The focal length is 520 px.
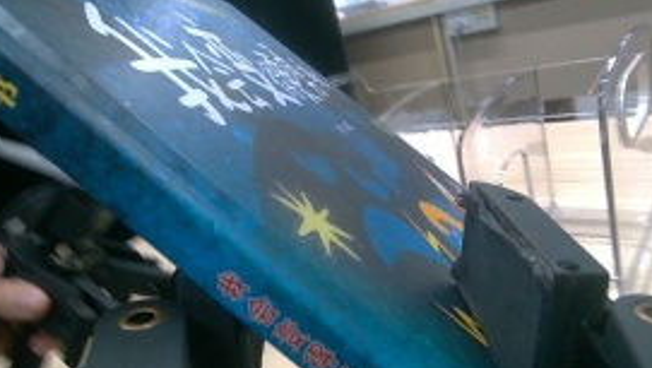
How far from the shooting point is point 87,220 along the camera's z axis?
12.30 inches

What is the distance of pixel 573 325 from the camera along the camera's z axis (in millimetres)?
70

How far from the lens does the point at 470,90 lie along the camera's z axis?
1.418 feet

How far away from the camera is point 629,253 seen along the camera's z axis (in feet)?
1.02

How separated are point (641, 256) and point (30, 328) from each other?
0.40m

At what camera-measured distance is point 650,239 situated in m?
0.37

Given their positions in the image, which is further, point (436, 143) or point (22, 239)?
point (436, 143)

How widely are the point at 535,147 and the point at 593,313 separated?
1.194 feet

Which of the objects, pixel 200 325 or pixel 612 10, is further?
pixel 612 10

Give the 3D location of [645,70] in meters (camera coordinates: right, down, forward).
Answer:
(0.198, -0.070, 0.326)

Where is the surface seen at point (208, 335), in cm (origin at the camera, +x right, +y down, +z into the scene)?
(-1.6, 2.1, 7.2)

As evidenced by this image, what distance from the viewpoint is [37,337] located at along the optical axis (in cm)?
31.5

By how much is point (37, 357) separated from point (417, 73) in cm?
175.4

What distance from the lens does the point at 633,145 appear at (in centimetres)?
30.7

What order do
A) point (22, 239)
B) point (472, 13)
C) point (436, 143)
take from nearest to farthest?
point (22, 239), point (436, 143), point (472, 13)

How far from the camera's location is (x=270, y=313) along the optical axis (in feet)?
0.21

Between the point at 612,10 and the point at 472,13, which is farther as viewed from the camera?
the point at 472,13

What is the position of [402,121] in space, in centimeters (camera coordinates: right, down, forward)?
(6.2, -5.0, 42.3)

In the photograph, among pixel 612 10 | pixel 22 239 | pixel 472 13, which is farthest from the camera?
pixel 472 13

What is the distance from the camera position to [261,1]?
1.59 metres

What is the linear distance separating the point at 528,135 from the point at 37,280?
34.3cm

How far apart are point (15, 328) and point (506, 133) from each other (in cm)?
34.4

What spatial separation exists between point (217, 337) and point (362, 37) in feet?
6.57
